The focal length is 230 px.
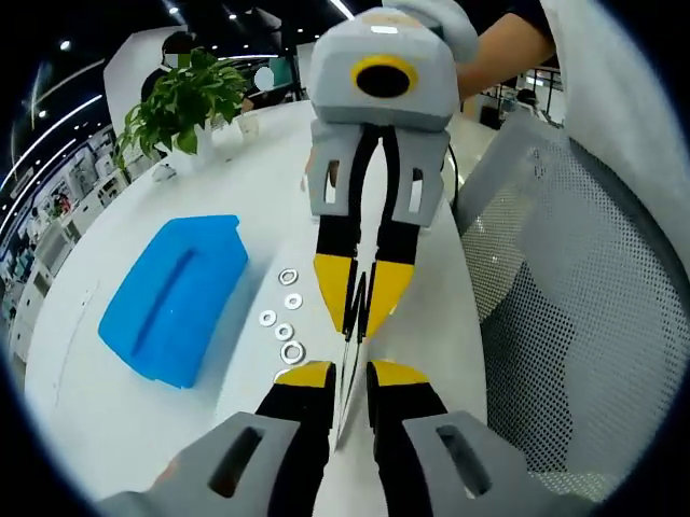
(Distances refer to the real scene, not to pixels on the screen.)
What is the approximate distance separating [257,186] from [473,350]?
0.382m

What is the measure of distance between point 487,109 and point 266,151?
5304 millimetres

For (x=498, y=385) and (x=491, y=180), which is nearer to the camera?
(x=498, y=385)

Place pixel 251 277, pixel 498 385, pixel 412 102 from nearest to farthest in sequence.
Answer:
pixel 412 102, pixel 498 385, pixel 251 277

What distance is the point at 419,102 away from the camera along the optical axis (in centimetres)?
8.5

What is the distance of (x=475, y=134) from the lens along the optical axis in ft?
10.816

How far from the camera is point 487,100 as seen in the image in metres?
3.341

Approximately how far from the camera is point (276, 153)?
0.472 meters

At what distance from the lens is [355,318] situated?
130 mm

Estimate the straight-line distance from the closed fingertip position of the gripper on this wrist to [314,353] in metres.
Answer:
0.053

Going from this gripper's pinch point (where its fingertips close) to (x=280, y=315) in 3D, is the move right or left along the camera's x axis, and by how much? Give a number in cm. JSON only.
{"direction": "left", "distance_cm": 6.2}

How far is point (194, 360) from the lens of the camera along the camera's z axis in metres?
0.141

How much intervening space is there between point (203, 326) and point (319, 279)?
120 mm

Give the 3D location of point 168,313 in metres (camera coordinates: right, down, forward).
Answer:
(-0.191, 0.058, 0.180)

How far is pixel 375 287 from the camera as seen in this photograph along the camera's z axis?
119 millimetres

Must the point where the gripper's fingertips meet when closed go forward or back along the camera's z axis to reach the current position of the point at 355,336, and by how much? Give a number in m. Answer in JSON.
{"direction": "forward", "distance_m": 0.050}

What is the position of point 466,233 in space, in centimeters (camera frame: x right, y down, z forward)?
(15.6, -3.5, 27.5)

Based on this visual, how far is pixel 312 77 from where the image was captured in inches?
3.07

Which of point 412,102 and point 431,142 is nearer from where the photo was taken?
point 412,102

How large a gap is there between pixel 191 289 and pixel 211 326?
0.216 feet

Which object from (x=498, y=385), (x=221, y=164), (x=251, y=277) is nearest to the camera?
(x=498, y=385)

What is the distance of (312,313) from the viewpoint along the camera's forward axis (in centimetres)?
18.2

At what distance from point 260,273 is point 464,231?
25.9cm

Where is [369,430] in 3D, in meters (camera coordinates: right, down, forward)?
(0.013, 0.110, 0.116)

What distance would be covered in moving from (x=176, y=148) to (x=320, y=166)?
530 millimetres

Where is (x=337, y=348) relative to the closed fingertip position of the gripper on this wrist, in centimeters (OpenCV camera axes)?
(-1.2, 0.7, 4.5)

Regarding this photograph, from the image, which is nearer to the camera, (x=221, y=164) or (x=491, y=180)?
(x=491, y=180)
